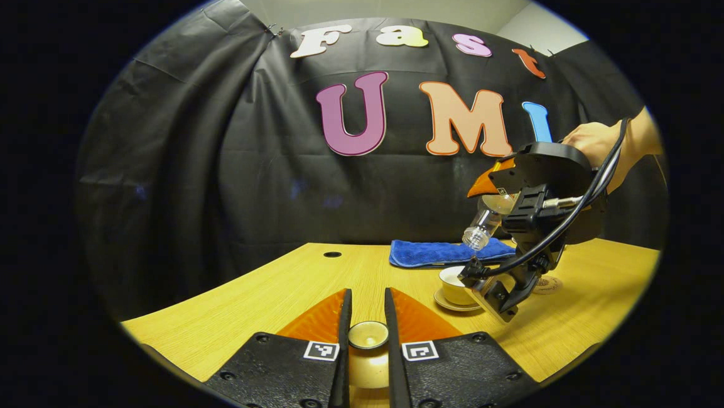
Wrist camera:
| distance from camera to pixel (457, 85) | 54.9 cm. |
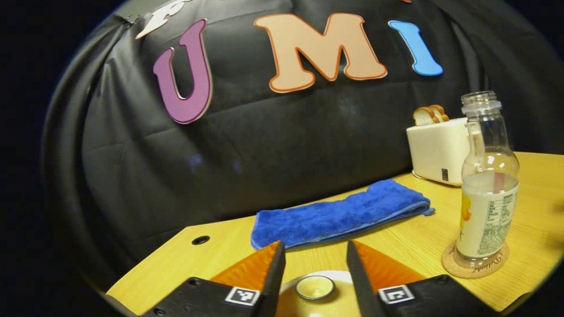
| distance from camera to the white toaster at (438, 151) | 29.5 cm. |
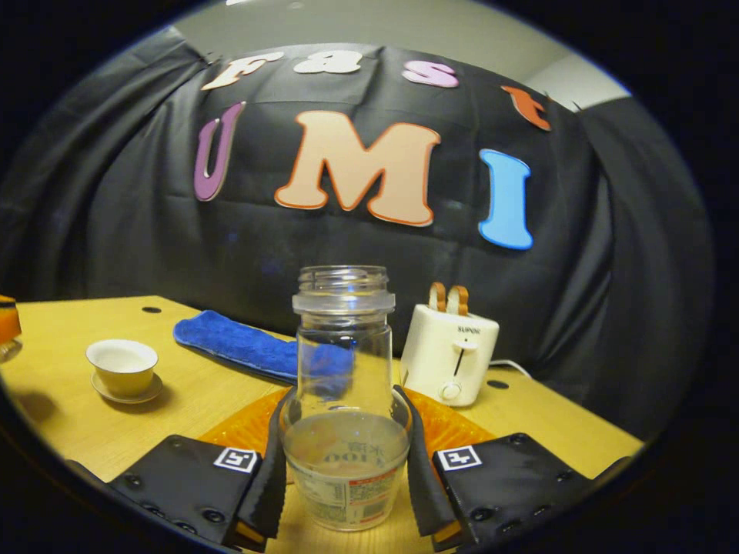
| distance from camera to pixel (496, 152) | 59.7 cm. |
